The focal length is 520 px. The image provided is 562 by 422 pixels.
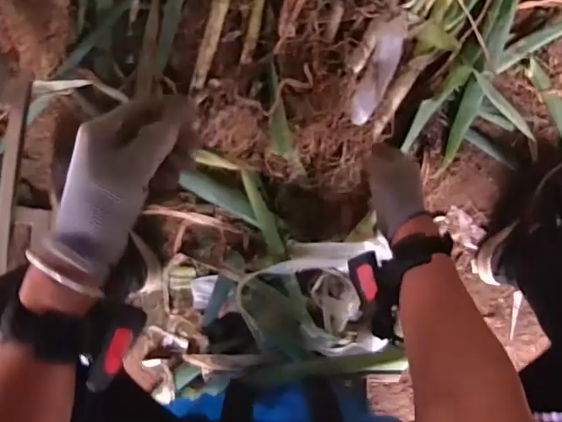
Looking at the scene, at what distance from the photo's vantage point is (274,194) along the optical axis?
0.732 metres

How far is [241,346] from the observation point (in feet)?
2.421

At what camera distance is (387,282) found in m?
0.472

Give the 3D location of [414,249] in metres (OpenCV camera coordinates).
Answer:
(0.121, 0.039, 0.466)

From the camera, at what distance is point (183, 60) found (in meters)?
0.689

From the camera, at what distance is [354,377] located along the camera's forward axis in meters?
0.759

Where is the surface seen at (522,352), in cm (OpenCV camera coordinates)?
(38.1, 24.7, 75.4)

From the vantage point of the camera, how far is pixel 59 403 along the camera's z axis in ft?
1.061

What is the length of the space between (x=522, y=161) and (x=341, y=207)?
0.966ft

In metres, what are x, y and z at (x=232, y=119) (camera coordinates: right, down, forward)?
(-0.064, -0.120, 0.679)

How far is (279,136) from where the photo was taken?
0.681m

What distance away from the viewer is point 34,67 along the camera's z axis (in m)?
0.683

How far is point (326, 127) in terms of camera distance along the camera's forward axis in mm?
688

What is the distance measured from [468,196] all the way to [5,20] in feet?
2.475
